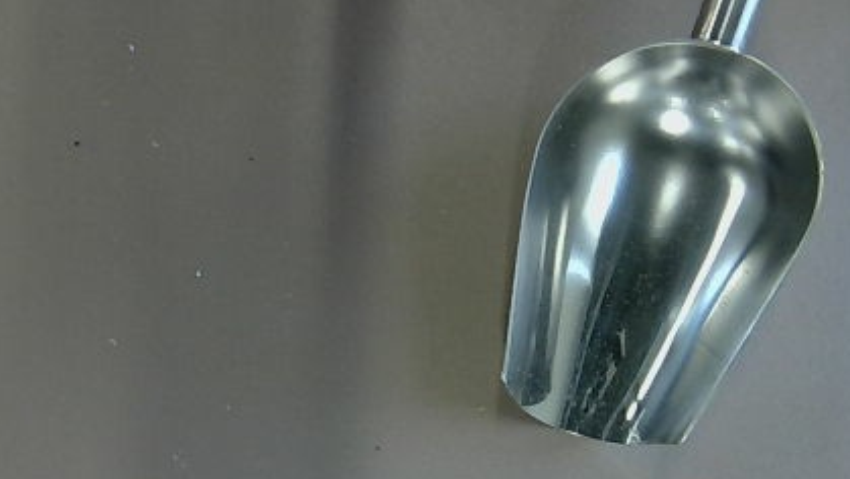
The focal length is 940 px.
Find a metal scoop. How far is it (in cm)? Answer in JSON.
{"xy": [676, 181], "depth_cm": 33.4}
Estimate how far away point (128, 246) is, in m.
0.368
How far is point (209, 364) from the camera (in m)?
0.365
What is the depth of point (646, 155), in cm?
33.3
